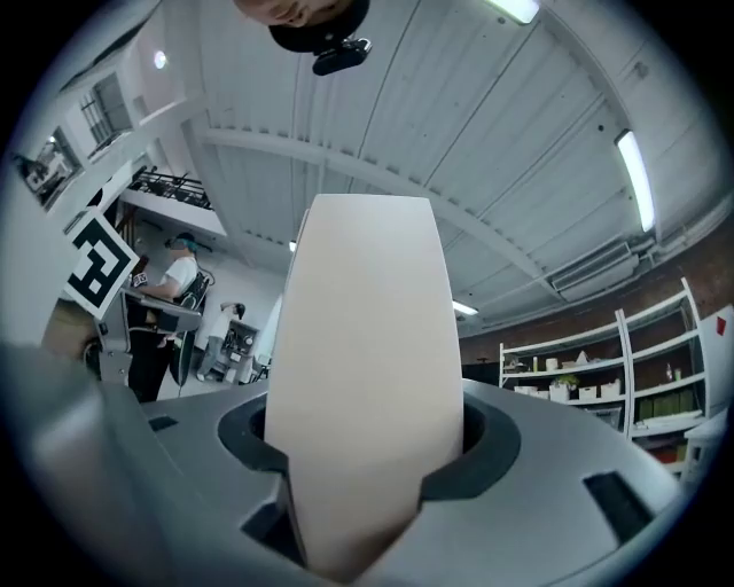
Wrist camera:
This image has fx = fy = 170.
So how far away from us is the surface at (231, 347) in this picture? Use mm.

I'd say 3094 millimetres.

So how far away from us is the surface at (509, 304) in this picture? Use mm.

I'd say 2778 millimetres.

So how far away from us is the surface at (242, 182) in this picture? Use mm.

I'd say 1885 millimetres.

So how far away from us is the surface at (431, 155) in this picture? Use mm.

I'd say 1299 millimetres.

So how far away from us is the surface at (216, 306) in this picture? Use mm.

I'd say 3427 millimetres.

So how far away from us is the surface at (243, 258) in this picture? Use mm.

I'd say 3693 millimetres.

